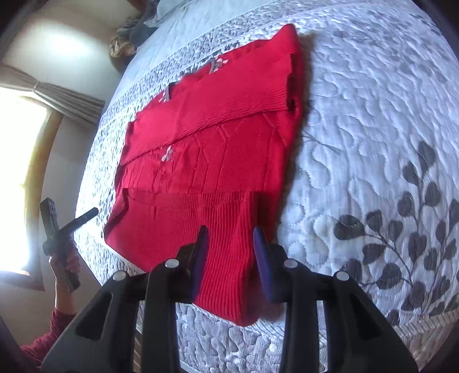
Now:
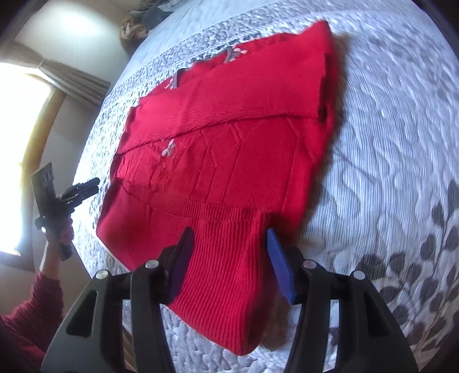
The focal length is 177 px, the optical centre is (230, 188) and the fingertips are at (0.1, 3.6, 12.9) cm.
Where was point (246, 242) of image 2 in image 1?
[237, 218]
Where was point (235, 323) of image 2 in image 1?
[233, 290]
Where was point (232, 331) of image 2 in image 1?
[232, 298]
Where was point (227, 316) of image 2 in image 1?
[226, 285]
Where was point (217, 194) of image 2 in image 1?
[211, 185]
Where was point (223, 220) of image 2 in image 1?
[217, 204]
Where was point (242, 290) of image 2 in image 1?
[237, 259]
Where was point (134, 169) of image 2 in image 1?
[137, 177]
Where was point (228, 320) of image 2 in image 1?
[227, 289]
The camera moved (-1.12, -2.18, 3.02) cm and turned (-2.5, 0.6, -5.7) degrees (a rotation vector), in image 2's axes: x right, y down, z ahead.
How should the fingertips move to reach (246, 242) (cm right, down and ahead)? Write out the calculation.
In image 1: (237, 218)
Lens distortion: small
With the camera's turn undone = (237, 218) rotated by (2.5, -0.6, 5.7) degrees = (232, 211)
Parallax in y = 211 - 242 = -31 px
Pixels from centre = 211 - 188 = 23 px
Depth = (focal length · move down - pixels from centre · move ahead) / parallax = (177 · (-2.18) - 23 · 3.02) / (-31) = (-385.86 - 69.46) / (-31) = -455.32 / (-31) = 14.7 cm
Right of the camera = (x - centre x) · depth / focal length = (246 - 230) · 14.7 / 177 = 1.3 cm
Down from the camera = (y - centre y) · depth / focal length = (242 - 188) · 14.7 / 177 = 4.5 cm
From the fingertips = (right, down, depth) - fingertips = (1.3, 4.5, 14.7) - (0.1, 3.6, 12.9) = (1.2, 0.9, 1.8) cm
Is that point where the fingertips would close? maybe
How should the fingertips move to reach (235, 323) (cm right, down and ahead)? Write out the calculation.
In image 1: (233, 290)
Lens distortion: too large to triangulate
Estimated depth ≈ 11.2 cm
Right of the camera ≈ 0.4 cm
Down from the camera ≈ 10.9 cm
From the fingertips = (right, down, depth) - fingertips = (0.4, 10.9, 11.2) - (0.1, 3.6, 12.9) = (0.3, 7.3, -1.7) cm
Is that point where the fingertips would close? no
